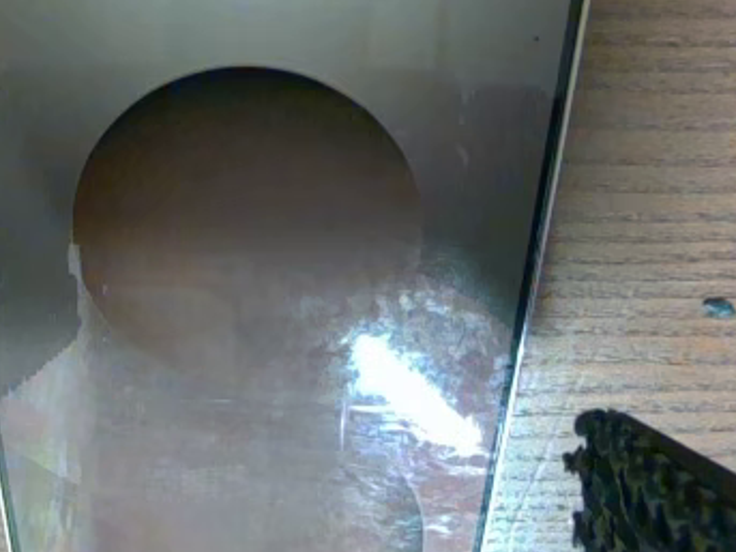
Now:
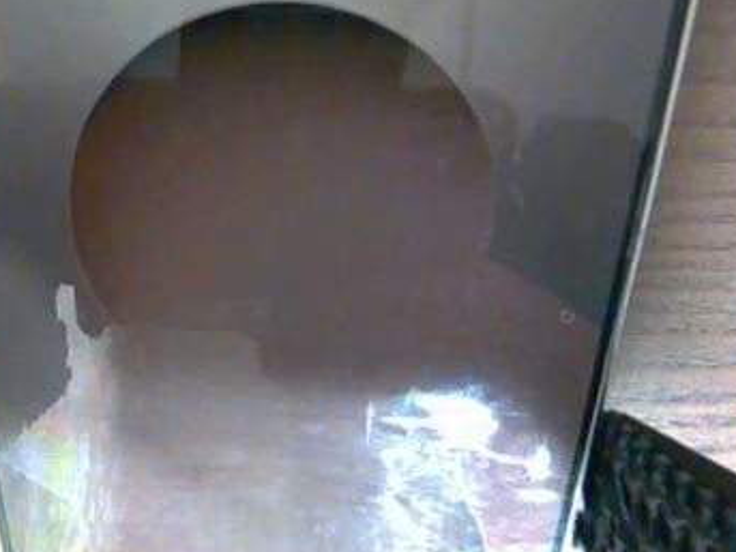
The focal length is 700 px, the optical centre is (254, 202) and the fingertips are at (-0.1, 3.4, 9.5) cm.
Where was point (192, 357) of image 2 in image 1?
[173, 352]
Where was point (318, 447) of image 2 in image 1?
[280, 431]
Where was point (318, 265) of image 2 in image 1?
[280, 277]
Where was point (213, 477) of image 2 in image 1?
[190, 457]
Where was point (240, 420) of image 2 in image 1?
[213, 406]
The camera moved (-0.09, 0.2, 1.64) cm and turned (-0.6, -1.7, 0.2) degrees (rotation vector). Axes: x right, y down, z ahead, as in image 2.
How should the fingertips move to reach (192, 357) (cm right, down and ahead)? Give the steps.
Same point in image 1: (173, 352)
Lens distortion: small, but the shift is too small to rely on once the turn is undone
Depth ≈ 8.9 cm
Right of the camera = (x − centre x) × depth ÷ focal length = (192 − 254) × 8.9 ÷ 700 = -0.8 cm
Down from the camera = (y − centre y) × depth ÷ focal length = (357 − 202) × 8.9 ÷ 700 = 2.0 cm
Offset = (right, down, depth) − fingertips = (-0.8, 2.0, 8.9) − (-0.1, 3.4, 9.5) = (-0.7, -1.4, -0.6) cm
Between the fingers? maybe
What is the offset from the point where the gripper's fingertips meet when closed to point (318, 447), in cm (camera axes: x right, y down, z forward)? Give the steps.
Same point in image 1: (280, 431)
Lens distortion: small
With the camera's turn undone = (280, 431) rotated by (0.6, 1.7, -0.2) degrees = (301, 423)
Disparity in y = 423 − 447 = -24 px
Pixels from centre = 423 − 202 = 221 px
Depth = (focal length × move down − pixels from centre × move ahead) ÷ disparity = (700 × 0.2 − 221 × 1.64) ÷ (-24) = (140 − 362.44) ÷ (-24) = -222.44 ÷ (-24) = 9.3 cm
Right of the camera = (x − centre x) × depth ÷ focal length = (318 − 254) × 9.3 ÷ 700 = 0.9 cm
Down from the camera = (y − centre y) × depth ÷ focal length = (447 − 202) × 9.3 ÷ 700 = 3.3 cm
Offset = (right, down, depth) − fingertips = (0.9, 3.3, 9.3) − (-0.1, 3.4, 9.5) = (1.0, -0.1, -0.2) cm
Between the fingers? yes
